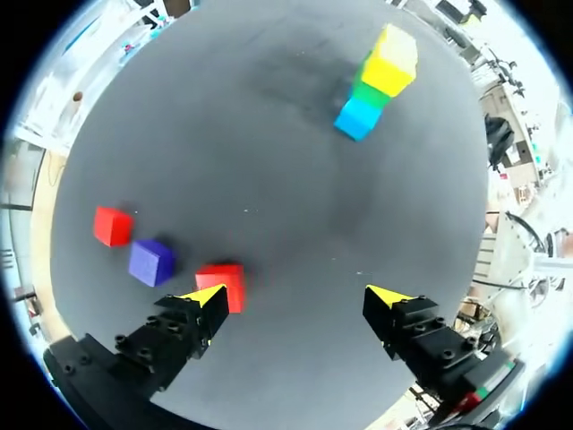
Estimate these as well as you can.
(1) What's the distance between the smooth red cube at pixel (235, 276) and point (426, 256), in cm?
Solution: Just about 20.4 cm.
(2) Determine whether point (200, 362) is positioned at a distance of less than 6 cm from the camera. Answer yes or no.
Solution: No
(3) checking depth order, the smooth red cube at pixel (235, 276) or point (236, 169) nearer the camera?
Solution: Should be the smooth red cube at pixel (235, 276).
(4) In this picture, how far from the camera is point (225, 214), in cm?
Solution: It's roughly 15.0 cm from the lens.
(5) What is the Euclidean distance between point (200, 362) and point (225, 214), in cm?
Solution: Best guess: 16.5 cm.
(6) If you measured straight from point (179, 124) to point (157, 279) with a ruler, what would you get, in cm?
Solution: 14.6 cm
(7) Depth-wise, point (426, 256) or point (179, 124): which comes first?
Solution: Point (179, 124) is in front.
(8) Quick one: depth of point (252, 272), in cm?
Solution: Close to 15.2 cm.
